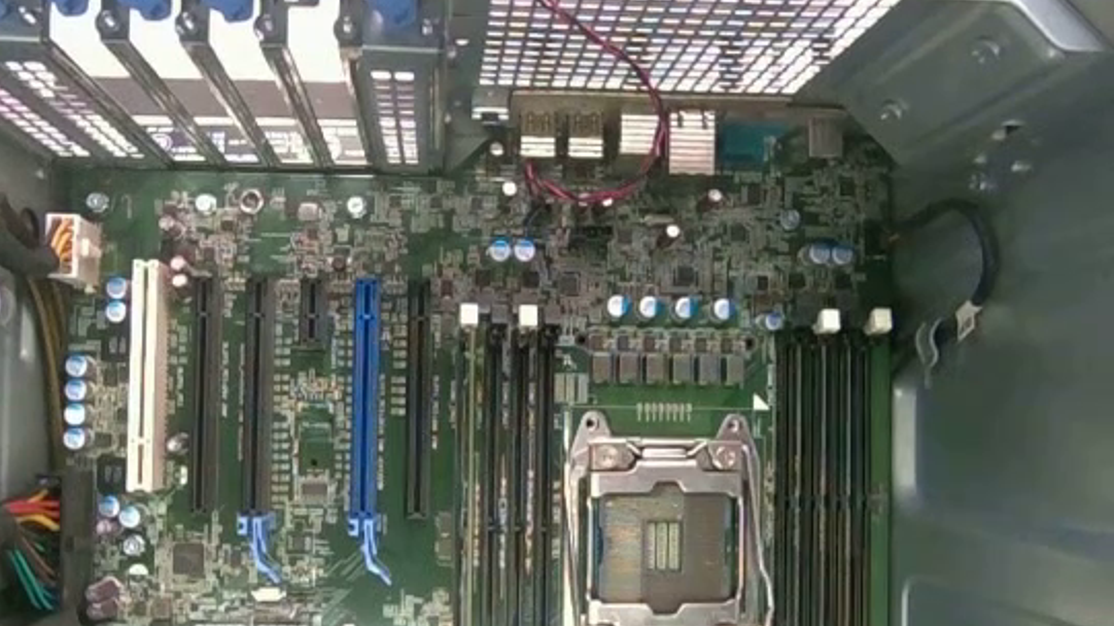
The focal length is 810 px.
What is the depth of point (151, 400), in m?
0.30
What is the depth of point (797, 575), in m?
0.32
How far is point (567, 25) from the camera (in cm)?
23.5
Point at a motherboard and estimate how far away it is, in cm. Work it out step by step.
Location: (410, 431)
Edge pixels: (100, 503), (888, 482)
Size in the image = sqrt((888 - 100)**2 + (503 - 482)**2) = 788 px
Real size ~ 30.6 cm
Distance from the camera = focal length * real size / size in the image = 810 * 30.6 / 788 = 31.5 cm
